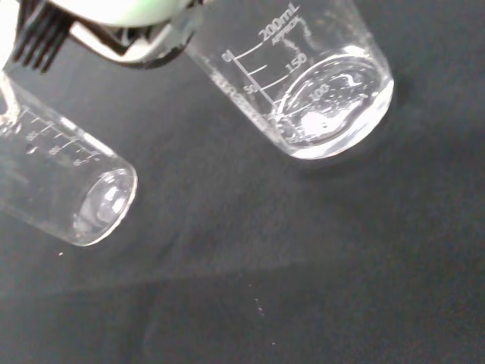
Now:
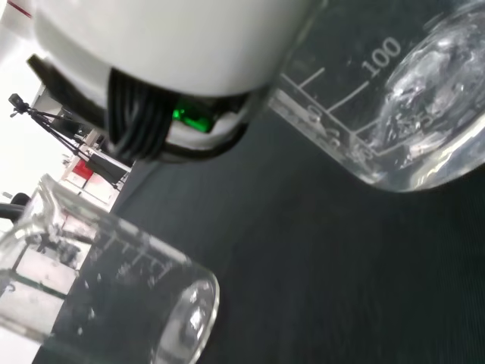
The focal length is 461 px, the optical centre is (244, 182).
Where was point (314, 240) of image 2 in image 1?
[215, 162]
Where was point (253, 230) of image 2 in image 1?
[168, 140]
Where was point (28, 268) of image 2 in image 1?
out of view
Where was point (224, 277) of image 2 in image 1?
[141, 171]
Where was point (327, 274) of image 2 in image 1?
[221, 188]
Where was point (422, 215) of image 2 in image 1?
[286, 166]
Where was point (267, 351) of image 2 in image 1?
[173, 231]
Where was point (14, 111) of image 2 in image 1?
out of view
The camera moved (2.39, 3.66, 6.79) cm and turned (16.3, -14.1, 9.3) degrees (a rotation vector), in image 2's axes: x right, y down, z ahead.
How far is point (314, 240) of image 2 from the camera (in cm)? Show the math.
In image 1: (215, 162)
Lens distortion: small
Without the rotation = (215, 162) rotated by (-16.3, 14.1, -9.3) degrees = (339, 292)
Parallax in y = 292 - 240 = 52 px
Pixels from centre = 292 - 182 = 110 px
Depth = (focal length × move down - pixels from centre × move ahead) / parallax = (461 × 3.66 - 110 × 6.79) / 52 = (1687.26 - 746.9) / 52 = 940.36 / 52 = 18.1 cm
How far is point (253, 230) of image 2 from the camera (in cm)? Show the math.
In image 1: (168, 140)
Lens distortion: small
Without the rotation = (168, 140) rotated by (-16.3, 14.1, -9.3) degrees = (287, 276)
Parallax in y = 276 - 230 = 46 px
Pixels from centre = 276 - 182 = 94 px
Depth = (focal length × move down - pixels from centre × move ahead) / parallax = (461 × 3.66 - 94 × 6.79) / 46 = (1687.26 - 638.26) / 46 = 1049 / 46 = 22.8 cm
